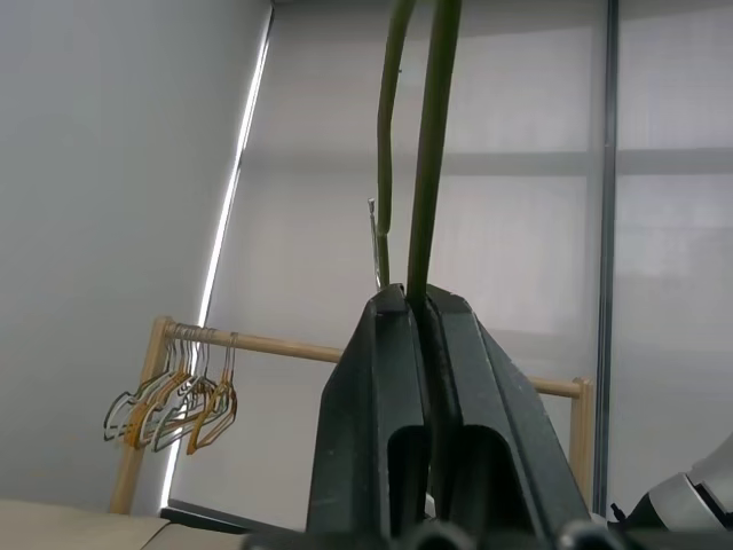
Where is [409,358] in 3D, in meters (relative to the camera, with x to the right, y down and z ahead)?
(0.007, 0.013, 0.070)

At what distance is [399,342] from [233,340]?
78.2 cm

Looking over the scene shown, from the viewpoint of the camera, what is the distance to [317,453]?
0.063m

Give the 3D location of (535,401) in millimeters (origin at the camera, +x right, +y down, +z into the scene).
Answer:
(25, 19, 67)

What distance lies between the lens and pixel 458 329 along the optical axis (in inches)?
2.96

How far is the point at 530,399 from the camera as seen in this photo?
0.221 feet

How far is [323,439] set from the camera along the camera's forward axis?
2.51 inches

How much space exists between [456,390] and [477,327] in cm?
1.4

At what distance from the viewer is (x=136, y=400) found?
2.348ft

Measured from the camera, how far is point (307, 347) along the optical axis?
0.834 m

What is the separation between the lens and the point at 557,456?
0.062 meters

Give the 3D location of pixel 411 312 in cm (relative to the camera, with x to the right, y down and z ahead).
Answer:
(0.8, 0.6, 8.0)

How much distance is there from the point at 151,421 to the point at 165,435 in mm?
33

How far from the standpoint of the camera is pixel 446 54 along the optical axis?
0.064m

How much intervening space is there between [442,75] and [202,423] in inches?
29.73

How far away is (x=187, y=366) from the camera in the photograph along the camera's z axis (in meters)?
0.816
